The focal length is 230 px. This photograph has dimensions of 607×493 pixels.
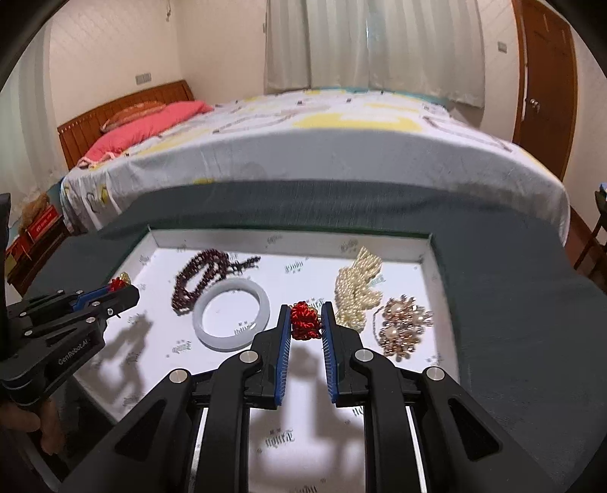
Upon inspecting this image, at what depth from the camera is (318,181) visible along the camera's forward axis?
0.38 meters

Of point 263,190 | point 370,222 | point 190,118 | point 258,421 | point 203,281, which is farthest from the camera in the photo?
point 190,118

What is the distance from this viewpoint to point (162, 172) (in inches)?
19.65

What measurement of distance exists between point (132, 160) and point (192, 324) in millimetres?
659

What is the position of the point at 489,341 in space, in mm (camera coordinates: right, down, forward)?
(156, 74, 142)

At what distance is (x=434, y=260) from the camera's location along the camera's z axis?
7.01 inches

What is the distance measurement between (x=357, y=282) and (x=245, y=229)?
0.12 metres

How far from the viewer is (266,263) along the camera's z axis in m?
0.23

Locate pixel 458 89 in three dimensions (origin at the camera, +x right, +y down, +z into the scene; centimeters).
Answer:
(107.4, -116.5, 106.4)

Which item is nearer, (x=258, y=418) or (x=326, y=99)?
(x=258, y=418)

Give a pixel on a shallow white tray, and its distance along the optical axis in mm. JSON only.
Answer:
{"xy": [304, 273], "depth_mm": 216}

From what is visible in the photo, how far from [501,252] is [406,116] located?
0.44m

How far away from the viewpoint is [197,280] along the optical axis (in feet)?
0.72

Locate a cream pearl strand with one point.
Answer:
(357,292)

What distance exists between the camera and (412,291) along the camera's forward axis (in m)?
0.19

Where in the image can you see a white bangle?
(224, 341)

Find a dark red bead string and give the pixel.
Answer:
(197, 277)

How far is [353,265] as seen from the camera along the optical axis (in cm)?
19.9

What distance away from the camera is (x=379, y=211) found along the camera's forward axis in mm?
301

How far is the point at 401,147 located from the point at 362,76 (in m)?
1.42

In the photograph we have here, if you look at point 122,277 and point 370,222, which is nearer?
point 122,277
